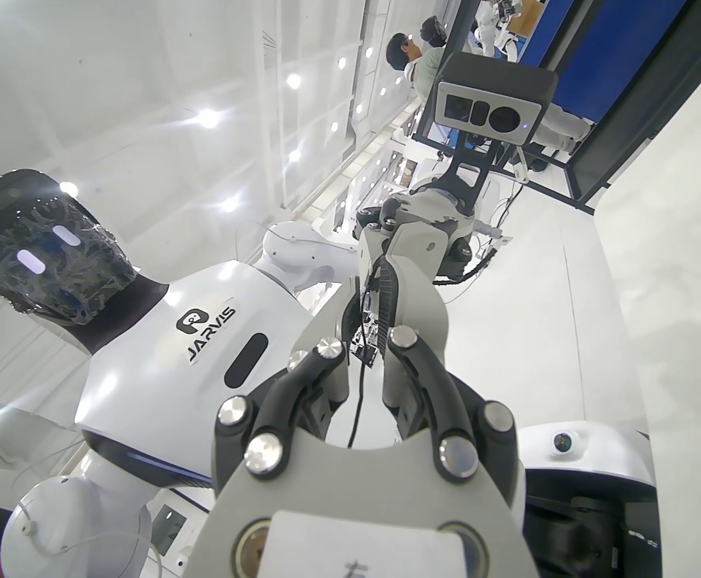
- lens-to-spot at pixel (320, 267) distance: 52.5 centimetres
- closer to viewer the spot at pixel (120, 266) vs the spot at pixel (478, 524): the spot at pixel (478, 524)
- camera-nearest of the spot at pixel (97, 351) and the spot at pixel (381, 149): the spot at pixel (97, 351)
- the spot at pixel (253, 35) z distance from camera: 287.6 centimetres
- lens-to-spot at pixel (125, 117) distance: 222.3 centimetres
